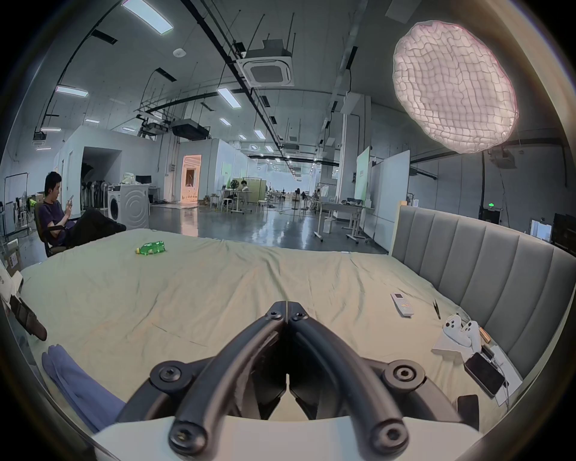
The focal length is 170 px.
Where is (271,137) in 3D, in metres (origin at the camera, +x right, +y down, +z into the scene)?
(-0.805, -4.389, 7.220)

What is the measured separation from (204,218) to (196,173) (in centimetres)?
351.9

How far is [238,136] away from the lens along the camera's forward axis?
23.088 feet

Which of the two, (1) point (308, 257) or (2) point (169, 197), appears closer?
(1) point (308, 257)

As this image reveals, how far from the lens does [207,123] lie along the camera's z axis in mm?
5970

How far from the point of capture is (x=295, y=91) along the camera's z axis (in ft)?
16.538

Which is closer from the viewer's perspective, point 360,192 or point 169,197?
point 360,192

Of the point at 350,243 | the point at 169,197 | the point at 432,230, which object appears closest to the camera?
the point at 432,230

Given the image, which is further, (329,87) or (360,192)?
(329,87)

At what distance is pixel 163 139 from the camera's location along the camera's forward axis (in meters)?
5.332

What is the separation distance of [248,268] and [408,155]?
277.4cm

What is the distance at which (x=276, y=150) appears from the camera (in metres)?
7.395

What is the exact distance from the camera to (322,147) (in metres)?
6.972

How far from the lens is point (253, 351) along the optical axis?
0.197 ft

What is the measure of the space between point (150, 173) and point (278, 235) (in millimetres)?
6595

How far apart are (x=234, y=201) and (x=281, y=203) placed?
1.998 meters

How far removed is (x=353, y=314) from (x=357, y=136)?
20.878 feet

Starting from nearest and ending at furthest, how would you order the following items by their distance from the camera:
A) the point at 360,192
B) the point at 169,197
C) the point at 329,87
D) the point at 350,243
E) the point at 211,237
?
the point at 211,237 < the point at 350,243 < the point at 360,192 < the point at 329,87 < the point at 169,197

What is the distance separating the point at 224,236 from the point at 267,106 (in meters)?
6.199

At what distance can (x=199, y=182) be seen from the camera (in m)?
6.472

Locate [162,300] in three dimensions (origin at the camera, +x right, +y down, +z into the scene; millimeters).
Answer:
(-376, 208, 390)

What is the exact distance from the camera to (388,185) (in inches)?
110.74

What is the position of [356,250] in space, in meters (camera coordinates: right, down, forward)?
(1.176, 0.333, 2.772)
